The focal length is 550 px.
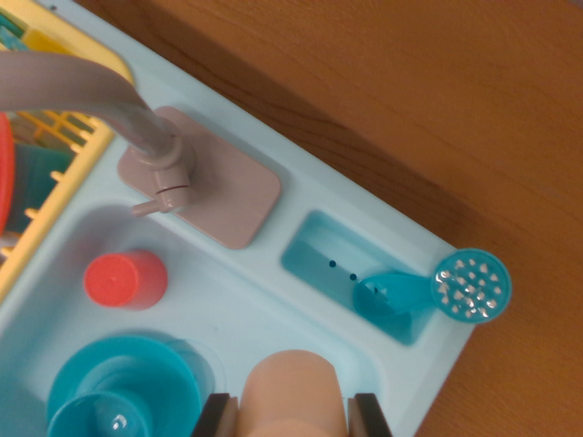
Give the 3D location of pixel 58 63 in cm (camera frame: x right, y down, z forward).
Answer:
(-7.2, -4.9, 17.2)

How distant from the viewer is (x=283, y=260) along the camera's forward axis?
32.8 centimetres

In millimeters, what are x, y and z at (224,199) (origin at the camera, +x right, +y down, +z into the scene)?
(-39, -14, 305)

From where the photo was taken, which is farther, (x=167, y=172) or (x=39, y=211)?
(x=39, y=211)

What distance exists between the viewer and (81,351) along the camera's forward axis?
36.4 centimetres

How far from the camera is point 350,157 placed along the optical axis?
42.8 centimetres

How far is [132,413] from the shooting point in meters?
0.357

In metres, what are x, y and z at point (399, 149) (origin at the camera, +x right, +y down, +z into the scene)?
(0.081, -0.058, 0.430)

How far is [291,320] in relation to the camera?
0.376m

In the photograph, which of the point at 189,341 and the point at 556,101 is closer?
the point at 189,341

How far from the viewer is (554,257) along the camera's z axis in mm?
426

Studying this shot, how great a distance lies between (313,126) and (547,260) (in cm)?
20.5

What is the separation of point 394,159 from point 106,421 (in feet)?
0.899

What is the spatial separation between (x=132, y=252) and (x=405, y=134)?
0.730 feet

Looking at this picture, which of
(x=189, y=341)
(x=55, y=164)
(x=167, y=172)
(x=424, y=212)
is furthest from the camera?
(x=424, y=212)

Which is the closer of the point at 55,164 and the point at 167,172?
the point at 167,172

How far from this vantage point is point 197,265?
1.238 ft

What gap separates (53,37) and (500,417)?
39.3 centimetres

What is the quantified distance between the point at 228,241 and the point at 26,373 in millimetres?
172

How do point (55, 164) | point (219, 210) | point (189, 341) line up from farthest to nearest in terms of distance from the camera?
1. point (189, 341)
2. point (55, 164)
3. point (219, 210)

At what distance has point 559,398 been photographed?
0.417 m

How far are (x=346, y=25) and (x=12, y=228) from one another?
0.280m

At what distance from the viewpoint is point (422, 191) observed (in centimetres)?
42.8
